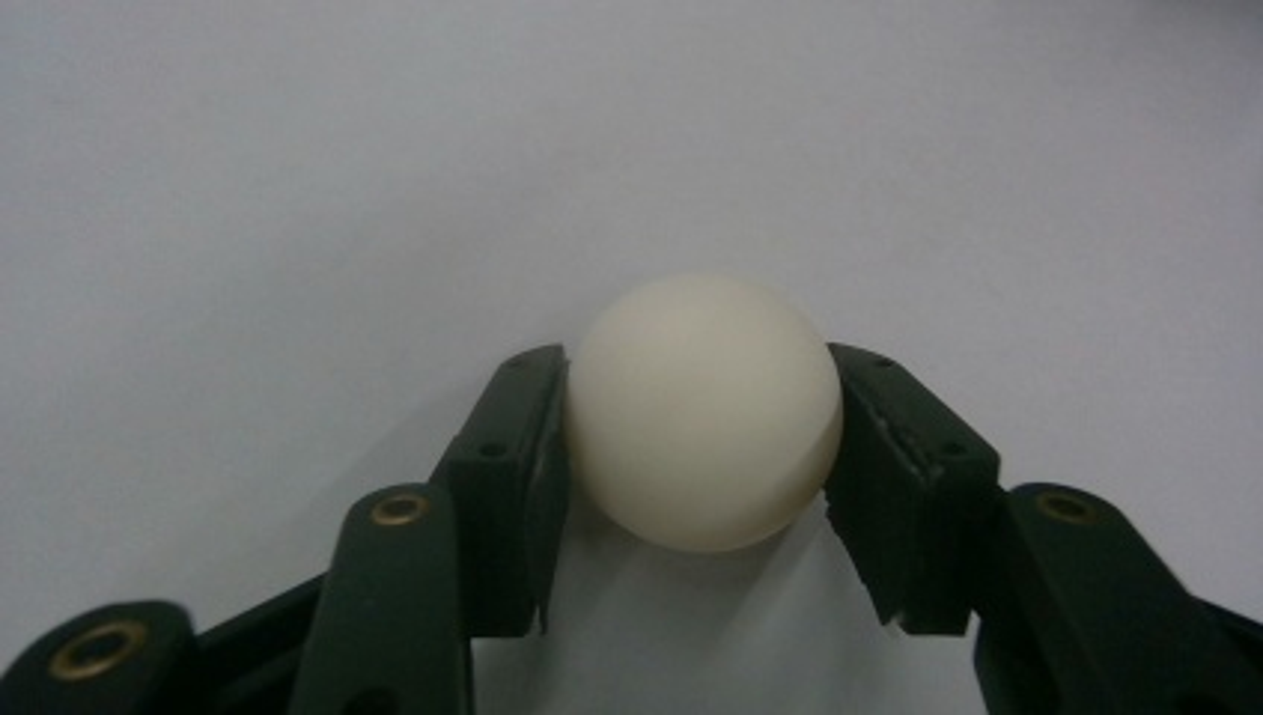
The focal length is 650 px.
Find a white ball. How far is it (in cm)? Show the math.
Pixel: (704, 388)
Edge pixels: (567, 412), (841, 412)
Size in the image = 841 - 567 = 274 px
Actual size ≈ 3.6 cm
Depth = focal length × actual size / size in the image = 650 × 3.6 / 274 = 8.5 cm
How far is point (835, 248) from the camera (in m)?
0.145
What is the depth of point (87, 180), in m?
0.126
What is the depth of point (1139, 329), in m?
0.148
